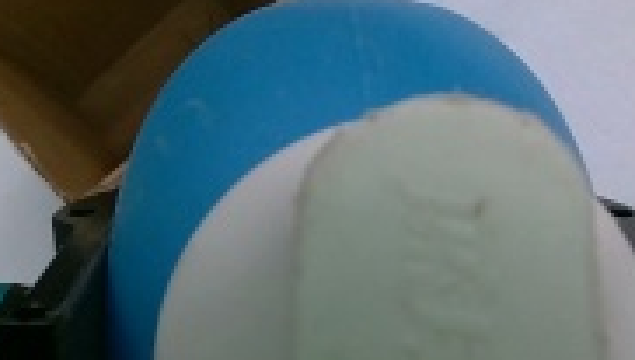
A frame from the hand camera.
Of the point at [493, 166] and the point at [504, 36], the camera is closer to the point at [493, 166].
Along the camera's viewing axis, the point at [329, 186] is 60 mm out.
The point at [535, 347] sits 60 mm from the camera.
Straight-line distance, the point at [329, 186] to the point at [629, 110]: 369 mm.
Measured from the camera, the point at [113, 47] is 390 mm away.
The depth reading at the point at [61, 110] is 357 mm.
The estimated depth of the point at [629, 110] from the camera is 393 mm.
